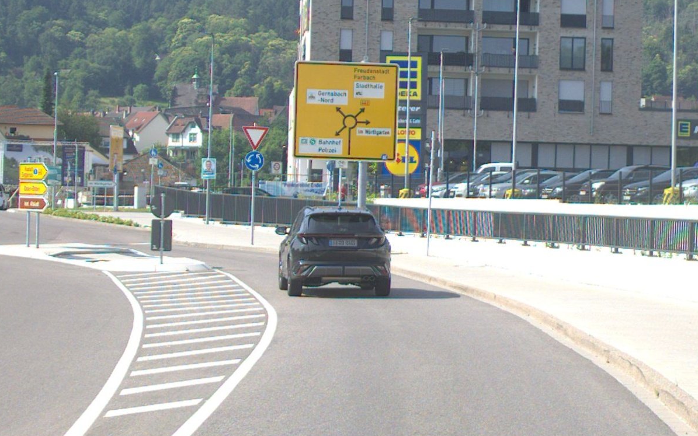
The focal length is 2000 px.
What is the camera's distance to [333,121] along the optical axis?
59.8 meters

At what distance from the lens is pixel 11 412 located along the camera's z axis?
14894mm

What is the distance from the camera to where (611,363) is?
1997 centimetres

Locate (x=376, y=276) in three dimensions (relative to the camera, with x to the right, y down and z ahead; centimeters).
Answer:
(49, 104, 3580)

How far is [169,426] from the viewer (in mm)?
13972

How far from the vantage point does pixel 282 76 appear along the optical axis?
2426 inches

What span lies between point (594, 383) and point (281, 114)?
4434 centimetres

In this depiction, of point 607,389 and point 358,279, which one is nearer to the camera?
point 607,389

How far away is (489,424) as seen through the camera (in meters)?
14.4

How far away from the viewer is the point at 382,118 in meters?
59.8

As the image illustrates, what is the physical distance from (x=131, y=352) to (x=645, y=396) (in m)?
6.52

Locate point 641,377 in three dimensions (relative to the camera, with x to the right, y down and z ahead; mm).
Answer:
(2698, 1459, 18377)

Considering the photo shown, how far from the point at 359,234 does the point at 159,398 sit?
1961 centimetres

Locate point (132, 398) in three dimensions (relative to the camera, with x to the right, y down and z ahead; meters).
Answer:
(-1.72, 1.43, 15.97)

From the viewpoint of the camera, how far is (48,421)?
14.3 metres

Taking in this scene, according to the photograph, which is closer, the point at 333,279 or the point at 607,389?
the point at 607,389

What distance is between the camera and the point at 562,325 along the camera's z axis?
2712 cm

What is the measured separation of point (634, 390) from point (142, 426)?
4957 millimetres

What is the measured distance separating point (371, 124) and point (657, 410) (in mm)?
44625

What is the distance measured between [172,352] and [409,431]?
25.3ft
